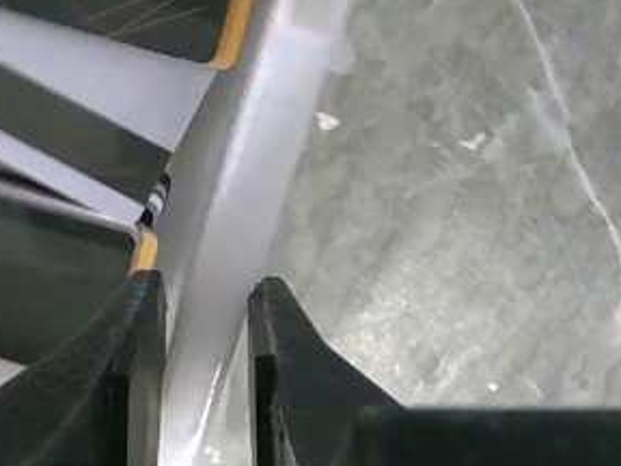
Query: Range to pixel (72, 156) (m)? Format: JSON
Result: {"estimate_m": 0.166}
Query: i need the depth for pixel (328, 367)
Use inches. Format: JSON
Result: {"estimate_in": 4.0}
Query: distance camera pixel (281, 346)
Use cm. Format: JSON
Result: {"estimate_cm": 10.8}
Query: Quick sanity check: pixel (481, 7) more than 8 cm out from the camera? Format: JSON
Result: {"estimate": true}
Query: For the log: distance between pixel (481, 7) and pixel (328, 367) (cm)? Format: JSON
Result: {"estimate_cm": 12.1}
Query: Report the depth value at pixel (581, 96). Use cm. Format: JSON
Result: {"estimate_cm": 20.4}
